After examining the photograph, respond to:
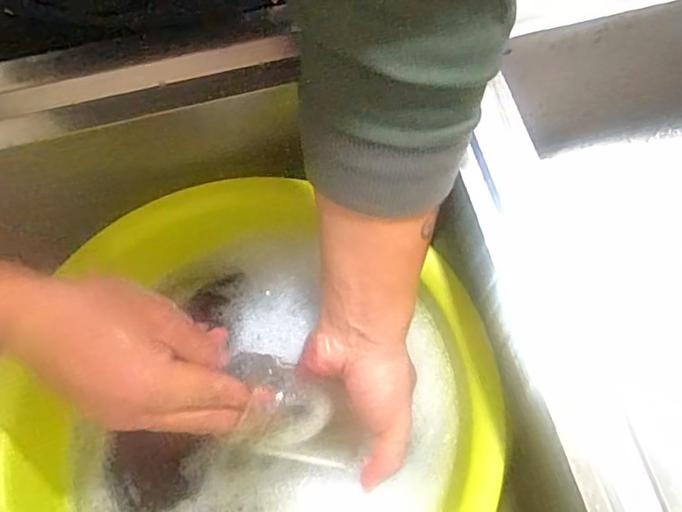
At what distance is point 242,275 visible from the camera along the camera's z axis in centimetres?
49.7

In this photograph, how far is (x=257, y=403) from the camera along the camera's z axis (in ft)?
1.215

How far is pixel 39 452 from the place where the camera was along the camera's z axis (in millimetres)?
431

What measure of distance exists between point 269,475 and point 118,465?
11.5cm

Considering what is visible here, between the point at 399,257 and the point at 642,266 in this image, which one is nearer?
the point at 399,257

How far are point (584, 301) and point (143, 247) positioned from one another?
0.435 m

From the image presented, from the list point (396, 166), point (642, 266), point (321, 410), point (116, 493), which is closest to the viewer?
point (396, 166)

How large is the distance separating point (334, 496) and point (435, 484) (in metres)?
0.077

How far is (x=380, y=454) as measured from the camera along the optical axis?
0.410m

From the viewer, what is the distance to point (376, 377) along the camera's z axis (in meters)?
0.389

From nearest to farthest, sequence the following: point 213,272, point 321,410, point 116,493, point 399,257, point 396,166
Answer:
point 396,166, point 399,257, point 321,410, point 116,493, point 213,272

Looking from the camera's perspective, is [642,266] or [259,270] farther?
[642,266]

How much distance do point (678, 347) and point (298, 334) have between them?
376 millimetres

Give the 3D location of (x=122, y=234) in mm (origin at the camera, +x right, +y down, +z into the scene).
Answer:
(-176, -18, 470)

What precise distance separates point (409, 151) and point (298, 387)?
19.0 cm

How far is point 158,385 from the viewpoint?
1.099 ft

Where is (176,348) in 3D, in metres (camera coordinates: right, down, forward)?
(-0.100, 0.056, 0.354)

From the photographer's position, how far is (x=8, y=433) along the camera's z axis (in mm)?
419

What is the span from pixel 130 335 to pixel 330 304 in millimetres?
123

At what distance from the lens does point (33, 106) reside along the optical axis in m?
0.417

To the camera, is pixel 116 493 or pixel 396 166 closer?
pixel 396 166

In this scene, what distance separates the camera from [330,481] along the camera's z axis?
0.437 meters

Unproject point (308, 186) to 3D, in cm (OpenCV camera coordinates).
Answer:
(-2.7, -5.8, 46.6)
